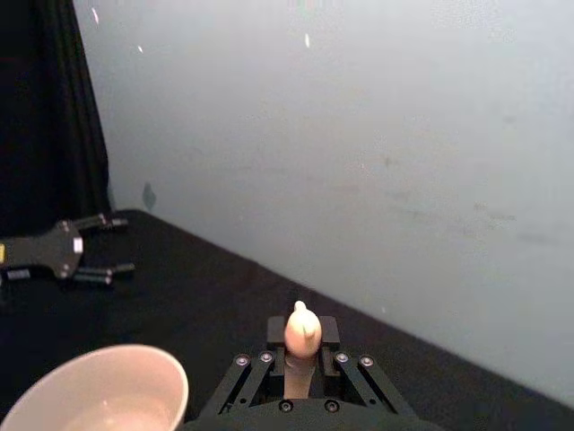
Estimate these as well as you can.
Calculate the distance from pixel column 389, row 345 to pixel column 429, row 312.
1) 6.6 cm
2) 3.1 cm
1
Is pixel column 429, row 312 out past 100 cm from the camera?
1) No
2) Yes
1
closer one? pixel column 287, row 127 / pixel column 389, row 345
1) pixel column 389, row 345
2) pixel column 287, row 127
1
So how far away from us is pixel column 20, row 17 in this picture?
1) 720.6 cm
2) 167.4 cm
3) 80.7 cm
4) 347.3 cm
3
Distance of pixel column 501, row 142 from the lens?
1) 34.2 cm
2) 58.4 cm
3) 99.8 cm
1
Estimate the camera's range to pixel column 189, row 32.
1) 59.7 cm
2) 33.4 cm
1
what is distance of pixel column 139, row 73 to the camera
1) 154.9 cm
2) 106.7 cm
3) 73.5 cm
3
